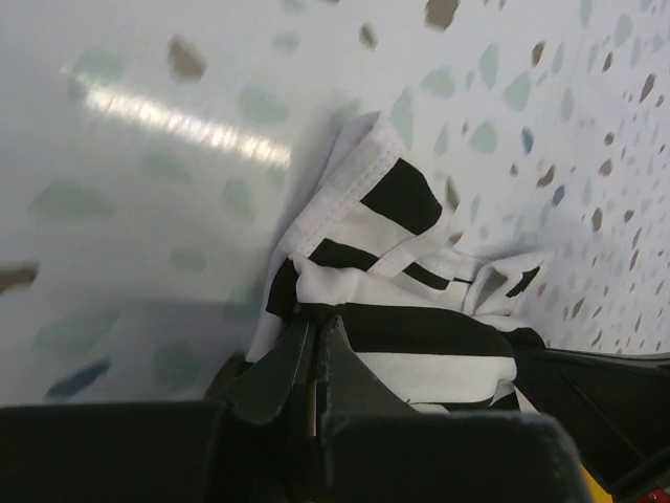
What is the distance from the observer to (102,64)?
0.098 metres

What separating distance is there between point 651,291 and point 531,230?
0.297 m

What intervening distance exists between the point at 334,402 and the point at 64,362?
8.3 cm

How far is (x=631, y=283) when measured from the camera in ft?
1.270

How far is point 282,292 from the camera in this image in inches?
5.48

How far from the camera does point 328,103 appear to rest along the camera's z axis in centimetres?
13.9

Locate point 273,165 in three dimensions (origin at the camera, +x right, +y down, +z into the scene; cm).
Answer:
(-2.2, -2.9, 13.3)

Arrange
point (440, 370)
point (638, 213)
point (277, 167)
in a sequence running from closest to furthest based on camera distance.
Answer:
point (277, 167) < point (440, 370) < point (638, 213)

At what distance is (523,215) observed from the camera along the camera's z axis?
0.235 meters

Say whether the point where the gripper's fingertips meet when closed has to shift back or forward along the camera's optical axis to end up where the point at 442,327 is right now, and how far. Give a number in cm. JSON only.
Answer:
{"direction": "forward", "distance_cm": 3.4}

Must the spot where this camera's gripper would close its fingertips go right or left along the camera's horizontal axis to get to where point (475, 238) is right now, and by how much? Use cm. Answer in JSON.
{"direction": "right", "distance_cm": 7.8}

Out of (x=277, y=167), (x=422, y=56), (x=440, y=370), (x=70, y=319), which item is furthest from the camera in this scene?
(x=440, y=370)

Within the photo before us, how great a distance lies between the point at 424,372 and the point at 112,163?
141 millimetres

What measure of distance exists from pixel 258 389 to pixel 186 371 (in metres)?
0.063

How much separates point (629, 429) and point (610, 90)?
0.204m

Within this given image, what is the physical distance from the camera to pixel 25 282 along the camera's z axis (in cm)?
10.0

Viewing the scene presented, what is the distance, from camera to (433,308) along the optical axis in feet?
0.606

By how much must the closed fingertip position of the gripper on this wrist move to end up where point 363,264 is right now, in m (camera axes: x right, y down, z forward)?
(0.017, -0.021, 0.014)

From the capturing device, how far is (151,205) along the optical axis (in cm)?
11.3

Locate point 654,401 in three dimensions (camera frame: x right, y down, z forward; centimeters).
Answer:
(15.2, 7.1, 19.5)

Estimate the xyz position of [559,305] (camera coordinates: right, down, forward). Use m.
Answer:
(0.160, 0.037, 0.298)

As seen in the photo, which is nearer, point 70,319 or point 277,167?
point 70,319

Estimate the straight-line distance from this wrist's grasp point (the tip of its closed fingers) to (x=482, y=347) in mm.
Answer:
91

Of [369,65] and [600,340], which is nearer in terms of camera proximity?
[369,65]

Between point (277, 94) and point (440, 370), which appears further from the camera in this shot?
point (440, 370)

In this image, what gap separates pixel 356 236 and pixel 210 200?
0.184 feet

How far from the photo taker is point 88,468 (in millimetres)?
30
